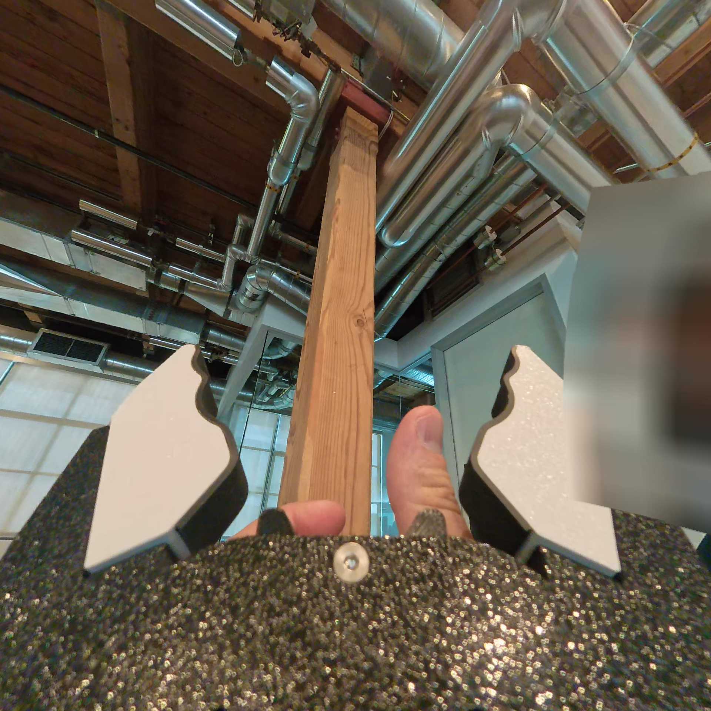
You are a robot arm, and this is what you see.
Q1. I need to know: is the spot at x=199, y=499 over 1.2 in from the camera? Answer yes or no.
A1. Yes.

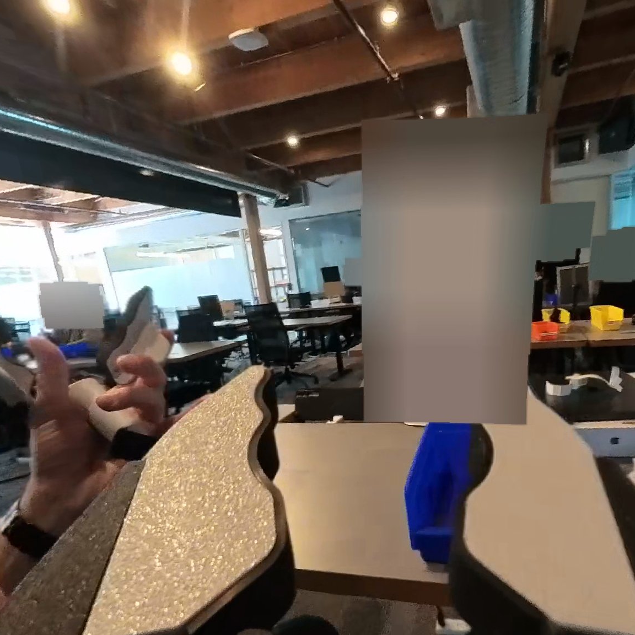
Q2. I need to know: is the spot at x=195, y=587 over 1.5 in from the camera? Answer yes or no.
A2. Yes.

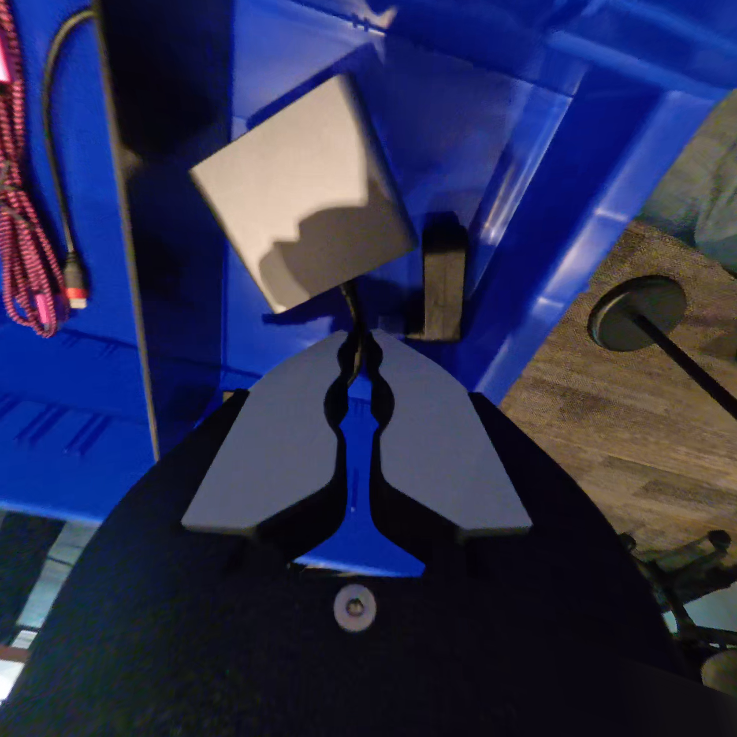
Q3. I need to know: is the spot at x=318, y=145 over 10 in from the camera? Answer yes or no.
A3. No.

